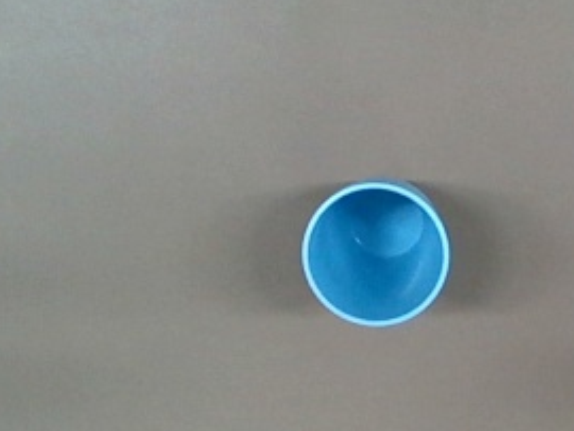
### does the spot at pixel x=551, y=207 sit further than 70 cm away from the lens
Return JSON.
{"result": false}

### What's the distance to the spot at pixel x=558, y=160 from the camera position? In centimetres, please. Return JSON.
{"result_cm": 51.5}

### Give the 3D distance separating the spot at pixel x=73, y=230 and the spot at pixel x=526, y=321. In centimetres, please. Return JSON.
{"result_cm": 30.9}

### does the spot at pixel x=564, y=389 exceed 40 cm in distance from the camera
Return JSON.
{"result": true}

### please estimate depth for the spot at pixel x=73, y=230
In centimetres, please. Return JSON.
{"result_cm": 58.2}

### Quick one: depth of the spot at pixel x=526, y=321? In centimetres, please. Return JSON.
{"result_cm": 53.8}

### How far off is the spot at pixel x=551, y=207 from the spot at pixel x=183, y=56? In centimetres, please. Return JSON.
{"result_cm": 25.6}

### How far is the spot at pixel x=311, y=308 from where the picture was taken? In centimetres, please. Return JSON.
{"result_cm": 56.2}

